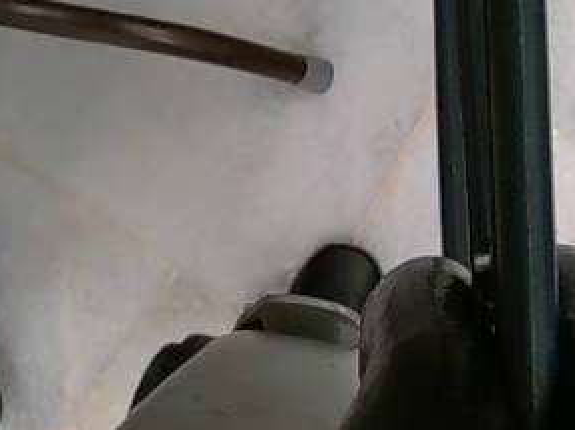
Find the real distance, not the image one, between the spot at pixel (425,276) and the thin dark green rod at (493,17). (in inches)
1.1

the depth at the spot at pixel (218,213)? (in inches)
24.2

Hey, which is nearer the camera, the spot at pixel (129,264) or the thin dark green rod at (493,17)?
thin dark green rod at (493,17)

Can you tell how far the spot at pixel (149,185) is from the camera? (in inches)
24.4

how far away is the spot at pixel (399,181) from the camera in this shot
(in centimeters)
59.7

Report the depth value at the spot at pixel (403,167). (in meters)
0.597

